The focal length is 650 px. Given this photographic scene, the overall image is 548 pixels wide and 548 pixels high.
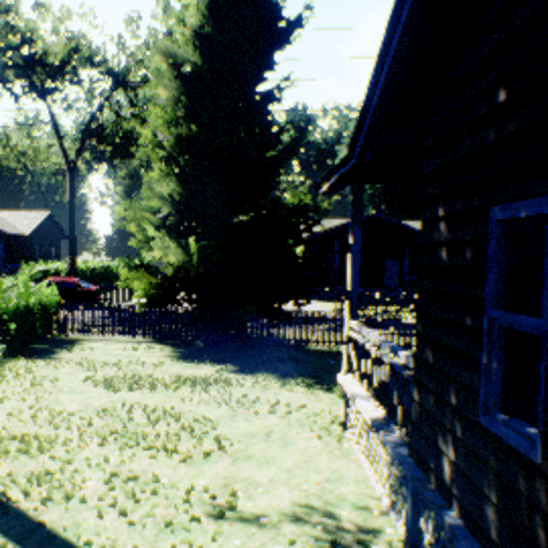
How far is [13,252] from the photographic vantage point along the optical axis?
51105 millimetres

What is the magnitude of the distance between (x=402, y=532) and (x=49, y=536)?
3.96 m

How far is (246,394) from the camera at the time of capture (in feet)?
47.9

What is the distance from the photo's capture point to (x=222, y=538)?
718 centimetres

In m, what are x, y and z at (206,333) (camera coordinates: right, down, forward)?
(-2.42, 2.08, 22.21)

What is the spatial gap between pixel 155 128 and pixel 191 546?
1633cm

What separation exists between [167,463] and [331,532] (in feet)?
9.65

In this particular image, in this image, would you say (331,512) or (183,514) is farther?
(331,512)

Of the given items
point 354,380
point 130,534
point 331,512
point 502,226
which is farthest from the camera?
point 354,380

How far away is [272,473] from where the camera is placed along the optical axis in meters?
9.56

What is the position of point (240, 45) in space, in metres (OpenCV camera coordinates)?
(-1.24, -7.52, 21.88)

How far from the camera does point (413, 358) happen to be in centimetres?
730

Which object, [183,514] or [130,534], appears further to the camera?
[183,514]

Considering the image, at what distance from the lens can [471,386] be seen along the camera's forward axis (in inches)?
215

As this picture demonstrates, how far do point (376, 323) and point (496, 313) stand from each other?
7.21 m

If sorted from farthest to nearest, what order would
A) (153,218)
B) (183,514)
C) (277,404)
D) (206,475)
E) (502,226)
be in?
(153,218) > (277,404) > (206,475) > (183,514) > (502,226)

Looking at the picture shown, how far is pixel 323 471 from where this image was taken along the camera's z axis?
9867 millimetres

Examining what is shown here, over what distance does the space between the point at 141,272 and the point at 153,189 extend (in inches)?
109

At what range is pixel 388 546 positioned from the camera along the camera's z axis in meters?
7.46

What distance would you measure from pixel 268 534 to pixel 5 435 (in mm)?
5289

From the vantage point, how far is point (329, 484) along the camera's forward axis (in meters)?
9.35

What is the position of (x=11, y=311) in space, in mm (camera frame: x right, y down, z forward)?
(-8084, 1170, 18822)

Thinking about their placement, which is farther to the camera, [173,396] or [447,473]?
[173,396]
